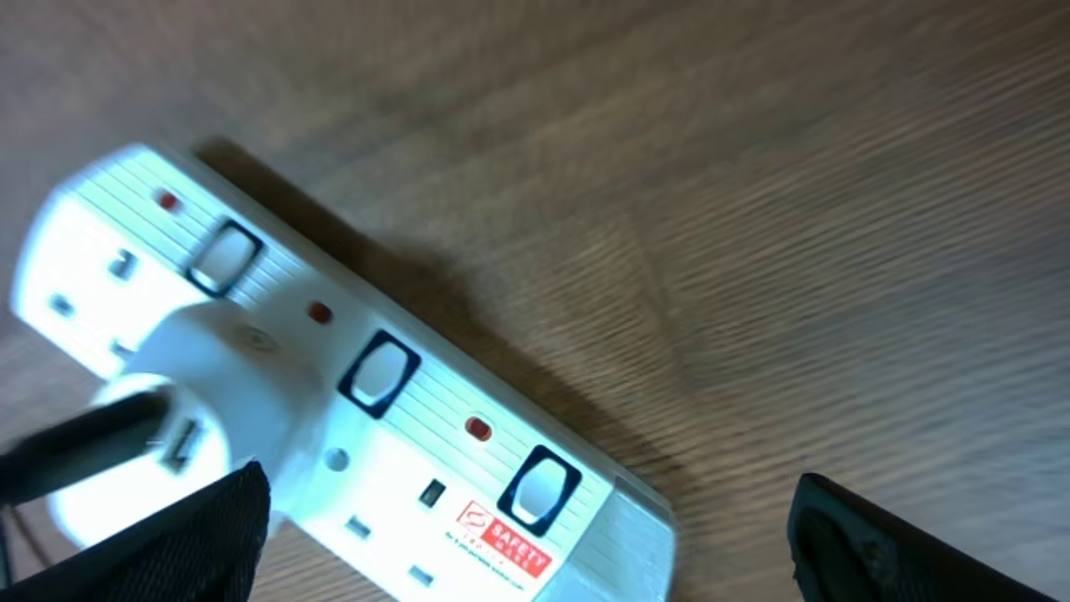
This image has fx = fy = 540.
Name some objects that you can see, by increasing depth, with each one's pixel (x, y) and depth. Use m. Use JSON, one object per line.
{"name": "white plug", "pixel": [236, 397], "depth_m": 0.116}
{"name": "white power strip", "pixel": [435, 479], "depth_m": 0.146}

